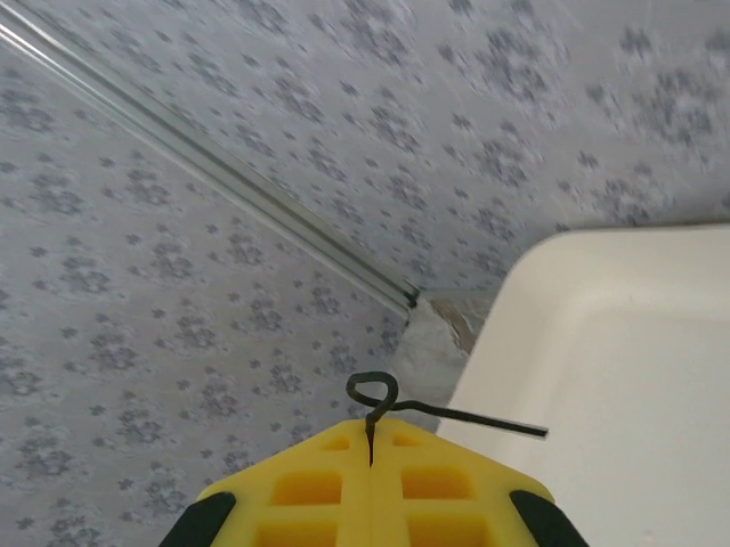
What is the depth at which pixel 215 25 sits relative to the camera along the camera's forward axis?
32.9cm

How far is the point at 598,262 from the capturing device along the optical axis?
0.35 metres

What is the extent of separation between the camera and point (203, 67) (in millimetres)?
385

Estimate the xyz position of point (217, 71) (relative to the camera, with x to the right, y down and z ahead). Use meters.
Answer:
(-0.128, -0.175, 0.381)

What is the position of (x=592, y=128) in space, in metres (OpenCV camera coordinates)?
(0.134, -0.087, 0.262)

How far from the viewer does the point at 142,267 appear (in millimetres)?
493

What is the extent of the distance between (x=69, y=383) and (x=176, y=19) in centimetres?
36.5

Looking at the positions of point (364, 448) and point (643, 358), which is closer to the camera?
point (364, 448)

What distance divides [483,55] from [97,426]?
0.50 metres

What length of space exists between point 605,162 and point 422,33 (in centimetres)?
14.0

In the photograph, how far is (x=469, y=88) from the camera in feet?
0.91

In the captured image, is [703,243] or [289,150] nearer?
[703,243]

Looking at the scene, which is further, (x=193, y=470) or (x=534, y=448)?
(x=193, y=470)

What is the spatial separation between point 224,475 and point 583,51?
54.6cm

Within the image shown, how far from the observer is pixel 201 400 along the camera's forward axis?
1.705 ft

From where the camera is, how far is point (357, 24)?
0.27 meters

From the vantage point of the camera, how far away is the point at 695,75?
21.0cm
